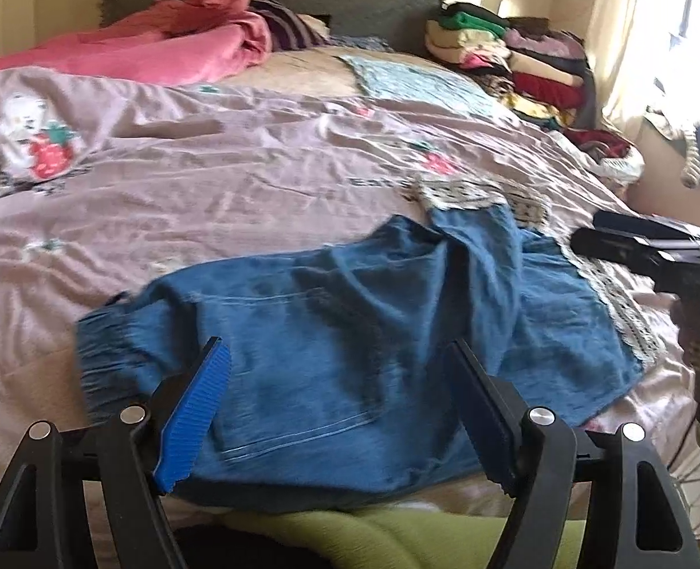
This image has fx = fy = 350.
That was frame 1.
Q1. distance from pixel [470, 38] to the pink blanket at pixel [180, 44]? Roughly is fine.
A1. Roughly 150 centimetres.

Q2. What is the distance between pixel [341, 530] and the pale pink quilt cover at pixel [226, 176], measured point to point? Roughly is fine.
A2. They're about 36 centimetres apart.

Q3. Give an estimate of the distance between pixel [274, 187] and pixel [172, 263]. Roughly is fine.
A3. Somewhere around 15 centimetres.

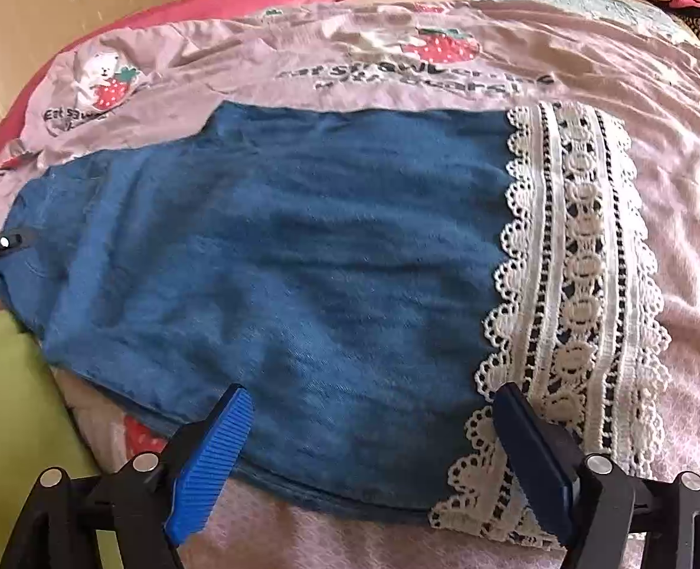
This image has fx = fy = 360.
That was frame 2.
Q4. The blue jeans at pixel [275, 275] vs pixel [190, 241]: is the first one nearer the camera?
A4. Yes.

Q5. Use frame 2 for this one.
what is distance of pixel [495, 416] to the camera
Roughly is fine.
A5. I'd say 10 centimetres.

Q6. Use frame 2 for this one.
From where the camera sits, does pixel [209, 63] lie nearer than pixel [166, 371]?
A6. No.

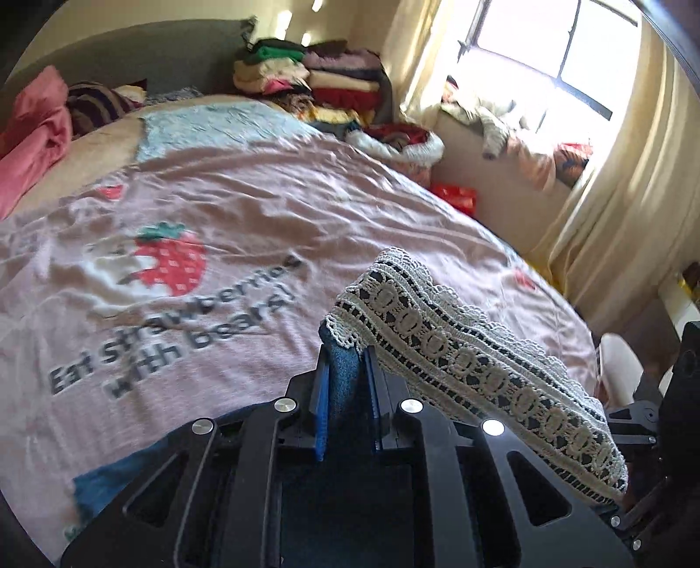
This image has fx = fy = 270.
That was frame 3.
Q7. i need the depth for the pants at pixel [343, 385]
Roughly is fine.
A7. I'd say 11 centimetres.

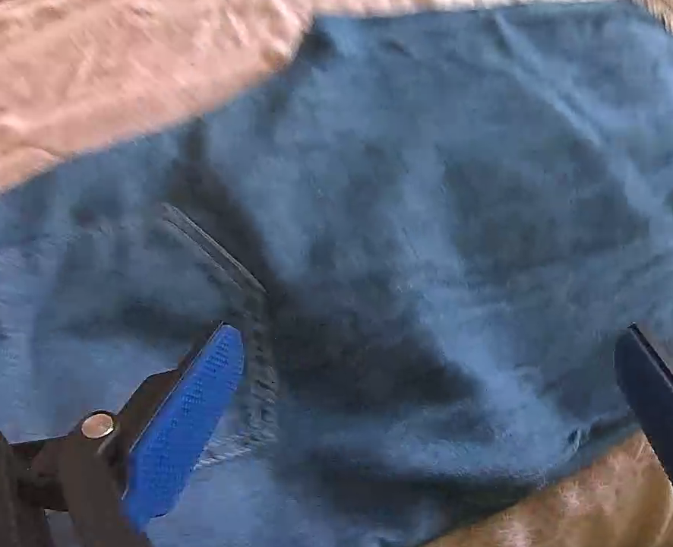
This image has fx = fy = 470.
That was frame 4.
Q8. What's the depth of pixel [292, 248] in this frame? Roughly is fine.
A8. That's 17 centimetres.

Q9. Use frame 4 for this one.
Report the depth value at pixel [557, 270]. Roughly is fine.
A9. The depth is 16 centimetres.

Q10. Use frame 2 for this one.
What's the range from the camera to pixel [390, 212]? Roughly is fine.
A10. Around 16 centimetres.

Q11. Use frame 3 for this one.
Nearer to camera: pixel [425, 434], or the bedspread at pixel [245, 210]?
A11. Pixel [425, 434] is nearer.

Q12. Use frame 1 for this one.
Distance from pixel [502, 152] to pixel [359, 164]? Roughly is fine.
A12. About 35 centimetres apart.

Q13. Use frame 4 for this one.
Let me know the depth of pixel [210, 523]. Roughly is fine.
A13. Depth: 13 centimetres.

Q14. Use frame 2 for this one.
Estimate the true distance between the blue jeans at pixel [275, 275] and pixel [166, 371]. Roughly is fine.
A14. About 7 centimetres.

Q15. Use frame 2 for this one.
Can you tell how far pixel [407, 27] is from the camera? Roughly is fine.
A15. That's 37 centimetres.

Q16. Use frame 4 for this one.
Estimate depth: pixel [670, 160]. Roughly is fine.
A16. 17 centimetres or so.

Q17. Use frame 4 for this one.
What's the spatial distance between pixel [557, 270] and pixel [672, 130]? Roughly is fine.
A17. My estimate is 11 centimetres.

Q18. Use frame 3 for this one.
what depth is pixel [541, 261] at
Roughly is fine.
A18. The depth is 124 centimetres.

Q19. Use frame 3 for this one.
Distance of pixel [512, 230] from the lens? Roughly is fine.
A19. 136 centimetres from the camera.

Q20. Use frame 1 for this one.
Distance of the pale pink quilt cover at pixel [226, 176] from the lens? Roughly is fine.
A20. Roughly 37 centimetres.

